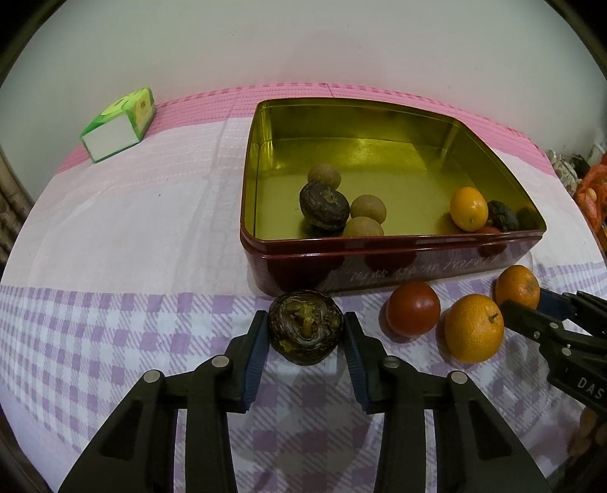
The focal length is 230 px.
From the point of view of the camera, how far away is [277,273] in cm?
11.3

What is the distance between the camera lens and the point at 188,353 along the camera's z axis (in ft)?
0.375

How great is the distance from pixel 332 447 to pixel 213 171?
0.767 ft

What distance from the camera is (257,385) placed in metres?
0.084

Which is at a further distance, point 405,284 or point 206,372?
point 405,284

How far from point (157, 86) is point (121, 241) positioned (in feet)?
1.265

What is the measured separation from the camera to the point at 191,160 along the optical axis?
0.212 metres

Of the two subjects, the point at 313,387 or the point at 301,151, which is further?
the point at 301,151

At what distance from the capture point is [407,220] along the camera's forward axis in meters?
0.173

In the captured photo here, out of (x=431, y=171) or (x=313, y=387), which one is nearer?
(x=313, y=387)

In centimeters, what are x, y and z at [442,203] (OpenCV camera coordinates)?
(12.9, -5.0, 18.7)

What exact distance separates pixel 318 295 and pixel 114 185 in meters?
0.264

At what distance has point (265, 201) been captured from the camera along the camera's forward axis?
0.584 feet

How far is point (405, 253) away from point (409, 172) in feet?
0.469

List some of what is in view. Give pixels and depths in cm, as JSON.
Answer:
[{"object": "dark fruit", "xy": [305, 326], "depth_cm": 10.5}, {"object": "tin", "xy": [379, 262], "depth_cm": 11.1}]

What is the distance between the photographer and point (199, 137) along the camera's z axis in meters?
0.241

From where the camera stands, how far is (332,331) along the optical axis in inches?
4.23

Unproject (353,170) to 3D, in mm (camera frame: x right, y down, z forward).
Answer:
(46, -81, 203)
